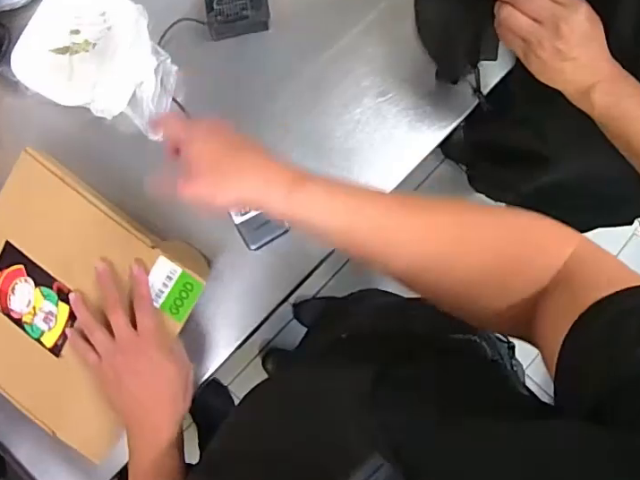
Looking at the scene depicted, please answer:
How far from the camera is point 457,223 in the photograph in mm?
393

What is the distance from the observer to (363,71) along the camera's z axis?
0.672m

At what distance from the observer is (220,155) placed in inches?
17.68

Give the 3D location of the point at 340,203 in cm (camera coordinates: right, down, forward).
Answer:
(1.5, -2.8, 41.6)

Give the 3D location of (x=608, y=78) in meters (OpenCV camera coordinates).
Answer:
(0.268, -0.149, 0.447)

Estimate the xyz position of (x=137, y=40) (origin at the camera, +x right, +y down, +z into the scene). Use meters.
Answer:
(-0.225, -0.232, 0.604)

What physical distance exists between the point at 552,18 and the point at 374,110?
0.281 metres

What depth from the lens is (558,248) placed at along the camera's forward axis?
1.207 ft

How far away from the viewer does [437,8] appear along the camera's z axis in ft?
2.091

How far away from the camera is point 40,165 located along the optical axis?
1.850 feet

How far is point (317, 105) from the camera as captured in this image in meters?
0.683

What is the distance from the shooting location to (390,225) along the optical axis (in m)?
0.405

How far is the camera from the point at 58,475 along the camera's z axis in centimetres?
63.3

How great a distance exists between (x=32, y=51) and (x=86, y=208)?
0.224 meters
